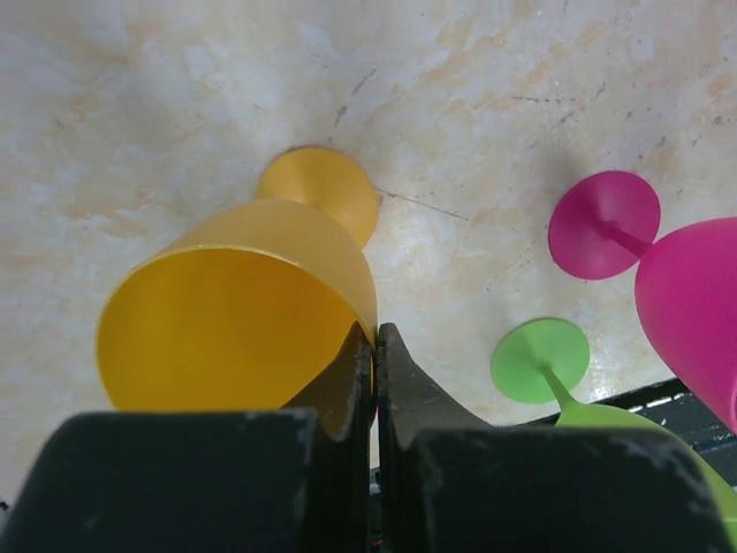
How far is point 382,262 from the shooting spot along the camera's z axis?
0.301 metres

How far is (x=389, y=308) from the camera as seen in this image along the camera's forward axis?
1.034 ft

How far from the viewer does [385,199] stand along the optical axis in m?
0.285

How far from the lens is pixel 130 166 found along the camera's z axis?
0.889 feet

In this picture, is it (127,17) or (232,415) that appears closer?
(232,415)

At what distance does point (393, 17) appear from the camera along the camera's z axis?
0.804 ft

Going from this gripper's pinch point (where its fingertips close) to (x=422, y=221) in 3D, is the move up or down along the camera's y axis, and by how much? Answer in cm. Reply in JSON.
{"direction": "up", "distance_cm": 5.5}

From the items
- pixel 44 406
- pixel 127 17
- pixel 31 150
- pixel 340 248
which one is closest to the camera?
pixel 340 248

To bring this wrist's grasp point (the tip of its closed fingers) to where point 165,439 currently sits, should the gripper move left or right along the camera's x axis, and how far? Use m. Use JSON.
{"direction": "left", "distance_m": 0.017}

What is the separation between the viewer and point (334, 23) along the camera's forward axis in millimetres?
245

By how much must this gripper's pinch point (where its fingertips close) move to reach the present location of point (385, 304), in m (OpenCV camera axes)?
(0.007, 0.000, 0.165)

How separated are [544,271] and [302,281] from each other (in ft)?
0.605

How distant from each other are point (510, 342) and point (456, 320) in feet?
0.147

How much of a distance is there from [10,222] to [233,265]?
201 mm

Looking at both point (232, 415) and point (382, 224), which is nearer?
point (232, 415)

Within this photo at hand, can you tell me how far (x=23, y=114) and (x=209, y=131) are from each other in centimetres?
10.6

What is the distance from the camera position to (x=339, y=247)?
14.7 centimetres

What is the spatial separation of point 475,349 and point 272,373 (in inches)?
7.60

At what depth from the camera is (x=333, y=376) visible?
0.324 ft

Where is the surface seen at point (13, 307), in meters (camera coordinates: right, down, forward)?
(-0.248, 0.020, 0.305)

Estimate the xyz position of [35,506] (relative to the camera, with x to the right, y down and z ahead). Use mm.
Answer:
(-23, 16, 31)

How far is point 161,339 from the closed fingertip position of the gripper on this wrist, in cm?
7.4

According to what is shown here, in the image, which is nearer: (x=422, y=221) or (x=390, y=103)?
(x=390, y=103)

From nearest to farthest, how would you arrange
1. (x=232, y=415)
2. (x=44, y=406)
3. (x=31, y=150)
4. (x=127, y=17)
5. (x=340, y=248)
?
(x=232, y=415) < (x=340, y=248) < (x=127, y=17) < (x=31, y=150) < (x=44, y=406)

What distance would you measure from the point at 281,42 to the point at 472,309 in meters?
0.207

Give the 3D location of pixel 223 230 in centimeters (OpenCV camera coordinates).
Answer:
(-4.2, -1.3, 12.7)

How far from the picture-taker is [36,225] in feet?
0.930
